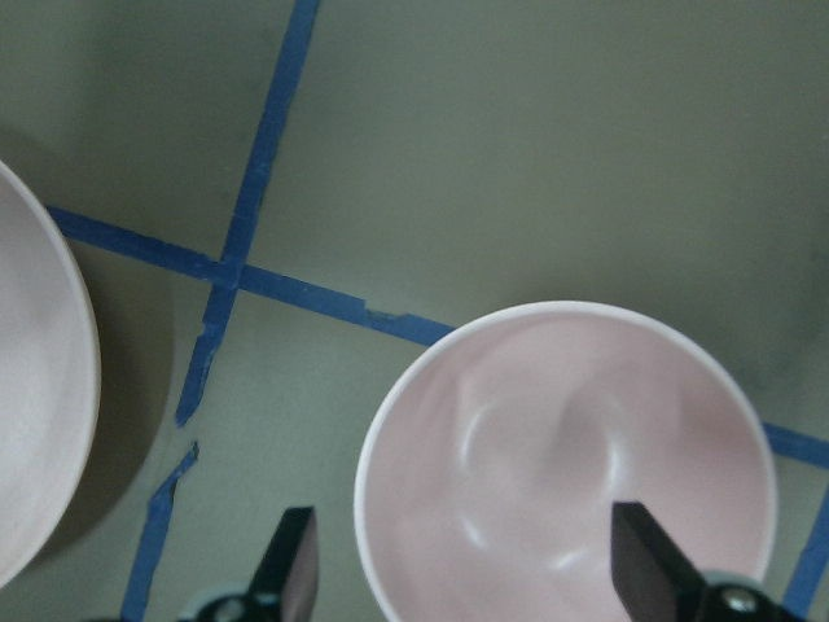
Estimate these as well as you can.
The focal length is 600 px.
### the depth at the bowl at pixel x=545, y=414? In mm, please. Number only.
227

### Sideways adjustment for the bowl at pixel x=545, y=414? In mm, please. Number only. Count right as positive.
+36

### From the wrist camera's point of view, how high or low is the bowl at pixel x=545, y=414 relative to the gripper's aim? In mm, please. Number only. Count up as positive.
+13

